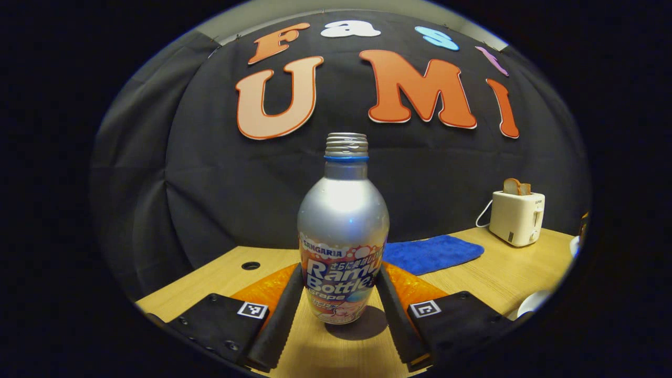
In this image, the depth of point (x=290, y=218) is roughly 52.1 cm.
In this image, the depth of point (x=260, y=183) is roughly 48.1 cm.
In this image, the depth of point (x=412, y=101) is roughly 39.8 cm.
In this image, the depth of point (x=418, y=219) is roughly 50.9 cm.
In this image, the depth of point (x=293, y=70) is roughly 37.2 cm.
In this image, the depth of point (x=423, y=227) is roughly 51.7 cm.
